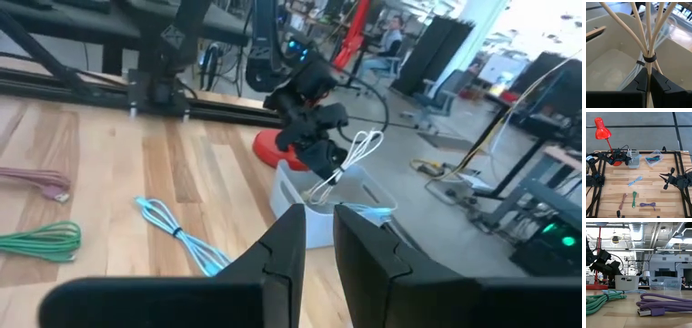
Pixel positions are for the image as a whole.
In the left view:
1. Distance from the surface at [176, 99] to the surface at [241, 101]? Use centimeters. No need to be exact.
I'd say 24 cm.
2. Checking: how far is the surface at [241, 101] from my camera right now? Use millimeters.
888 mm or so.
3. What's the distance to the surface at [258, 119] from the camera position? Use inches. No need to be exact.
31 in from the camera.
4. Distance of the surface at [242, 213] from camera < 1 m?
yep
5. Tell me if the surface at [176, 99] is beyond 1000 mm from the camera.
nope
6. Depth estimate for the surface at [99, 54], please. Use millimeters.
Depth: 892 mm.
